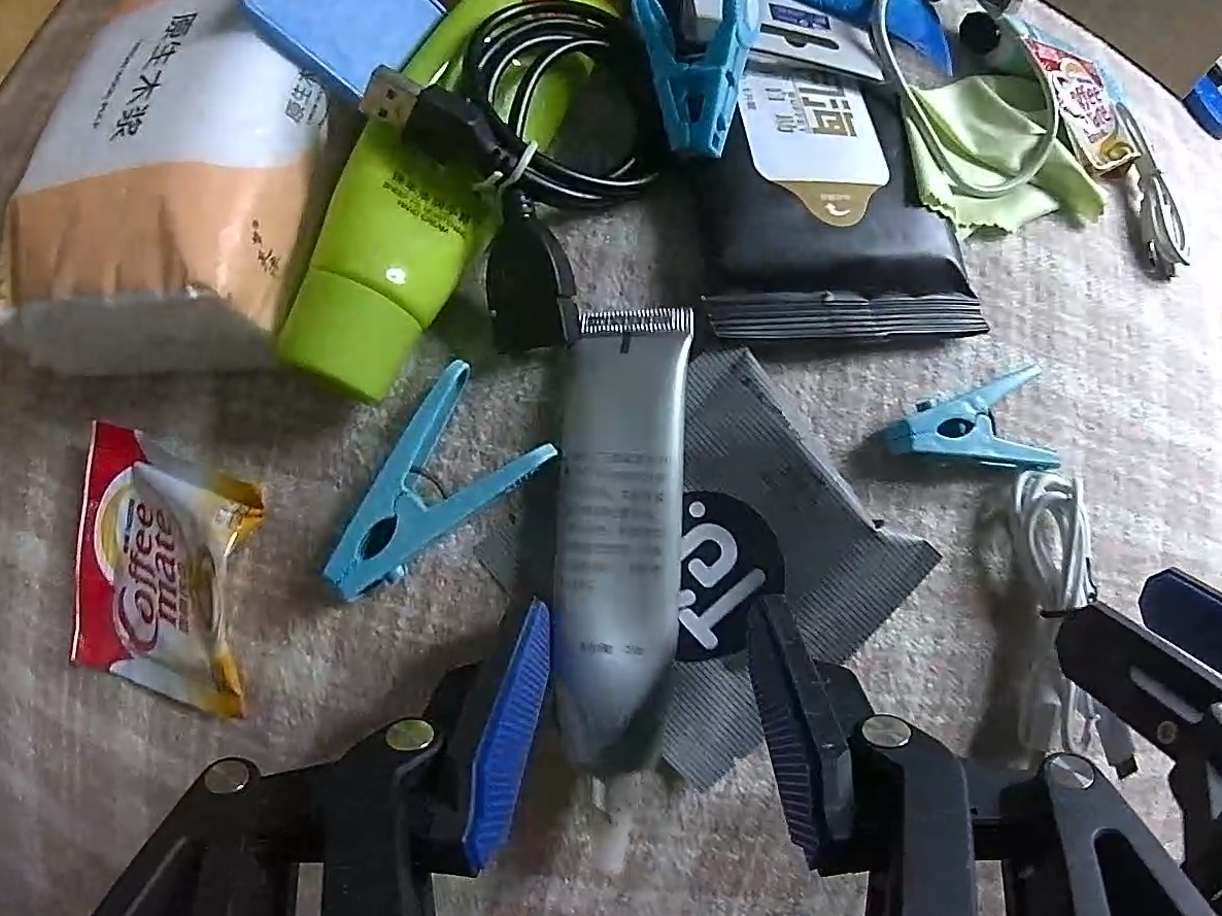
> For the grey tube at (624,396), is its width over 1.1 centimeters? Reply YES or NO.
YES
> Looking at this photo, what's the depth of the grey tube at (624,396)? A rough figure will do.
Approximately 13 centimeters.
